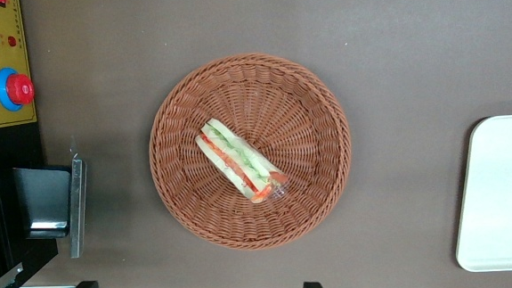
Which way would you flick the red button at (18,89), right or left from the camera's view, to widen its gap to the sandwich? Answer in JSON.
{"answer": "left"}
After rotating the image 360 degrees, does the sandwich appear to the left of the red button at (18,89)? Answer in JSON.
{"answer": "no"}
